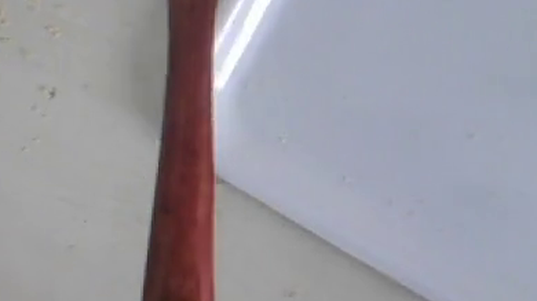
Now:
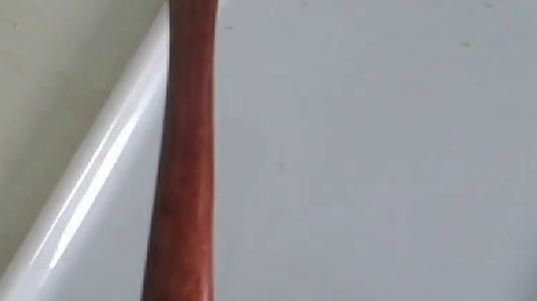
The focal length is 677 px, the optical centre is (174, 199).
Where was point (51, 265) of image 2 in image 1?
[241, 39]
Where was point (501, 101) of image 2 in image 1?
out of view
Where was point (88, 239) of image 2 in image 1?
[281, 9]
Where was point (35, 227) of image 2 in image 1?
out of view
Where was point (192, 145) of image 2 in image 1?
moved
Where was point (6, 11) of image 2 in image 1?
out of view
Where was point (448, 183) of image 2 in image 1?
out of view
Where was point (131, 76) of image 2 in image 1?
out of view
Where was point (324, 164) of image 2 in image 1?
out of view
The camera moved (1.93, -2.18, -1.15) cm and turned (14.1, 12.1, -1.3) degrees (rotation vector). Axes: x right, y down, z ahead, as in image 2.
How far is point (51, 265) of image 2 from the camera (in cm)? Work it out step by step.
Match in image 1: (241, 39)
Lens distortion: small
With the camera's turn undone = (241, 39) rotated by (-14.1, -12.1, 1.3) degrees = (99, 209)
Disparity in y = 209 - 265 = -56 px
Pixels from centre = 209 - 199 = 10 px
Depth = (focal length * move down - pixels from centre * move ahead) / disparity = (677 * (-2.18) - 10 * (-1.15)) / (-56) = (-1475.86 - (-11.5)) / (-56) = -1464.36 / (-56) = 26.1 cm
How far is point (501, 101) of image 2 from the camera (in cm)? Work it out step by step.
Match in image 1: out of view, so can't triangulate
Estimated depth: about 26.5 cm
